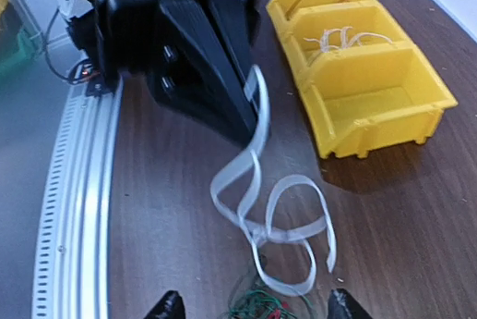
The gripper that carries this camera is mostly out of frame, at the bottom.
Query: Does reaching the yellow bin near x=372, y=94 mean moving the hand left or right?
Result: Right
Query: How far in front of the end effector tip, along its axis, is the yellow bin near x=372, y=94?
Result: 37.6 cm
